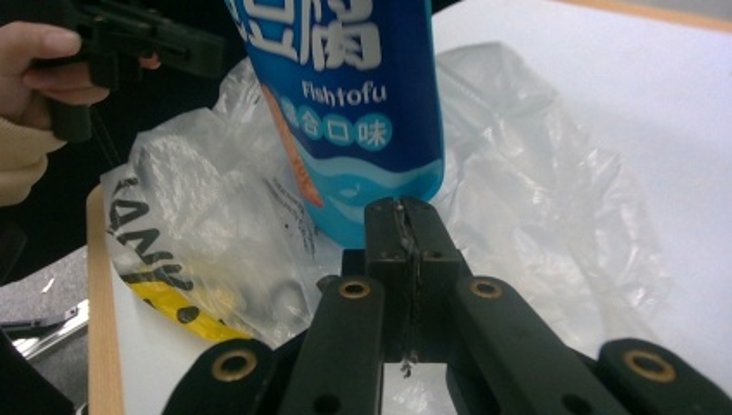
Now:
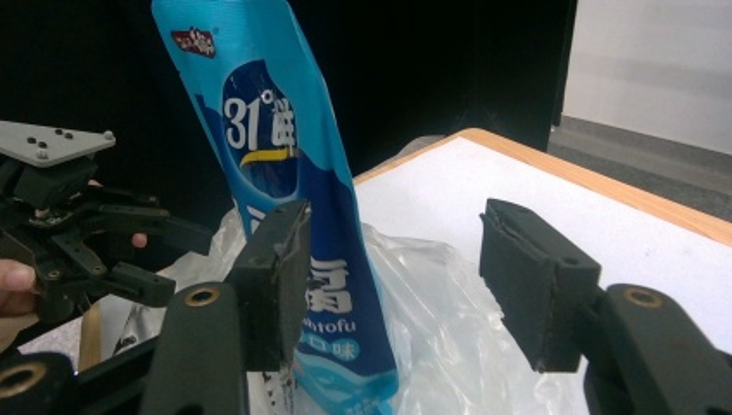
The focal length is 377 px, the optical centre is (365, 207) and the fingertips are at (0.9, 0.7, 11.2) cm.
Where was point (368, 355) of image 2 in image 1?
[403, 138]
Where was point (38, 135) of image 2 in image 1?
out of view
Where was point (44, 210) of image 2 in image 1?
out of view
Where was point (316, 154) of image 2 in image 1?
out of view
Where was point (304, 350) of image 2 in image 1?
[321, 153]
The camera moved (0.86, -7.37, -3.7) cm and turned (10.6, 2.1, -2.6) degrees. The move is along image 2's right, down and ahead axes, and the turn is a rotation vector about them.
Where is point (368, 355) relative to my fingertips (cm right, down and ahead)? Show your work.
Same point in image 1: (403, 138)
Lens distortion: small
Without the rotation = (403, 138) rotated by (-10.6, -2.1, 2.6) degrees = (390, 210)
Parallax in y = 210 - 355 = -145 px
Pixels from centre = 210 - 207 = 3 px
Depth = (focal length * move down - pixels from centre * move ahead) / parallax = (377 * (-7.37) - 3 * (-3.7)) / (-145) = (-2778.49 - (-11.1)) / (-145) = -2767.39 / (-145) = 19.1 cm
Right of the camera = (x - centre x) * depth / focal length = (368 - 365) * 19.1 / 377 = 0.2 cm
Down from the camera = (y - centre y) * depth / focal length = (355 - 207) * 19.1 / 377 = 7.5 cm
From the fingertips = (right, down, depth) - fingertips = (0.2, 7.5, 19.1) - (0.9, 0.7, 11.2) = (-0.7, 6.8, 7.9) cm
If I closed now, would that point be between the fingertips? no
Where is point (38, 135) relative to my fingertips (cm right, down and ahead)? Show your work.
Same point in image 1: out of view, so can't triangulate
Depth by eye ~ 23.4 cm
Right of the camera ~ -20.5 cm
Down from the camera ~ -4.5 cm
From the fingertips = (right, down, depth) - fingertips = (-20.5, -4.5, 23.4) - (0.9, 0.7, 11.2) = (-21.4, -5.2, 12.2) cm
If I closed now, would that point be between the fingertips? no
